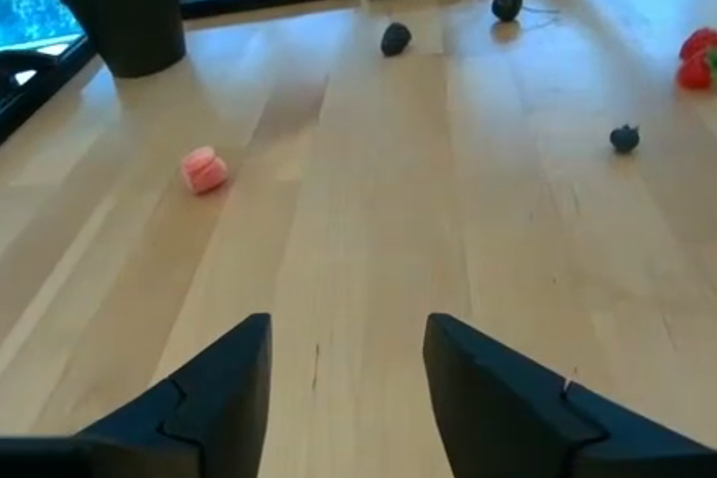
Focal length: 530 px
Up or down from the gripper's aim in the wrist cam: how far to the dark berry near (399,36)?
[a] 7 centimeters up
[b] 7 centimeters down
Answer: a
Sideways adjustment for the dark berry near (399,36)?
[a] 7 centimeters to the right
[b] 7 centimeters to the left
Answer: a
Alignment to the red strawberry near (708,38), two components please: lateral and vertical.
[a] 25 centimeters to the left; 7 centimeters down
[b] 25 centimeters to the right; 7 centimeters down
[c] 25 centimeters to the left; 7 centimeters up
[d] 25 centimeters to the right; 7 centimeters up
Answer: d
How far does the hand have to reach forward to get level with the red strawberry near (708,38)?
[a] 27 centimeters
[b] 50 centimeters
Answer: a
How far should the end effector advance along its axis to be level with the dark berry near (399,36)?
[a] 27 centimeters
[b] 39 centimeters
[c] 19 centimeters
[d] 13 centimeters
Answer: b
